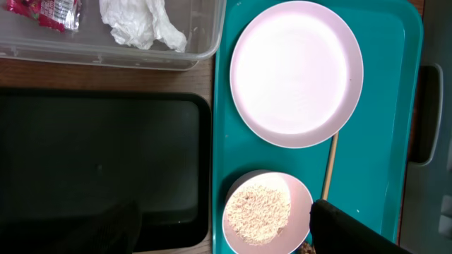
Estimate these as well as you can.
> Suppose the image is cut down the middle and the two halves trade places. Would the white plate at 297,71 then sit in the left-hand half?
Yes.
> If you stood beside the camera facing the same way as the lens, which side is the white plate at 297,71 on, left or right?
Right.
